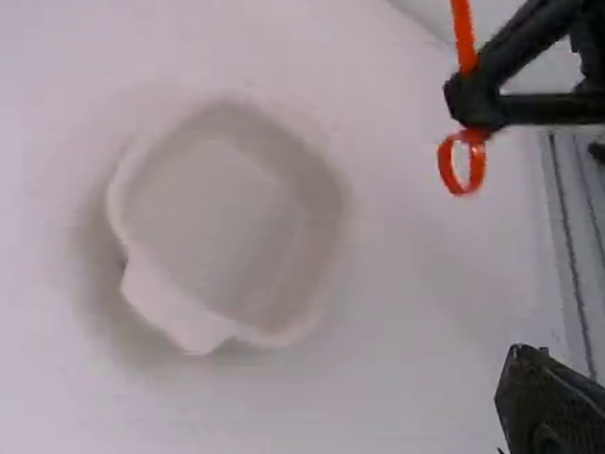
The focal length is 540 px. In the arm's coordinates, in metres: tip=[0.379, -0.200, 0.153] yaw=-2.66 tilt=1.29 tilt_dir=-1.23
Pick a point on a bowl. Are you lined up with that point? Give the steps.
Bowl: at (231, 224)
Spot straight below the gripper: below the picture
Error right in the picture ≈ 0.080 m
Error up in the picture ≈ 0.207 m
Picture right, in the arm's axes = (cos(yaw), sin(yaw)) = (cos(-2.66), sin(-2.66)) = (-0.886, -0.463)
Picture up, in the arm's axes = (-sin(yaw), cos(yaw)) = (0.463, -0.886)
Move = error right × picture right + error up × picture up = 0.080 × (-0.886, -0.463) + 0.207 × (0.463, -0.886) = (0.025, -0.220) m
New position = tip + move = (0.379, -0.200) + (0.025, -0.220) = (0.404, -0.420) m
Length of the move = √(0.025² + (-0.220)²) = 0.221 m
Lined up (within 0.02 m)? 0.221 ≥ 0.02, so no
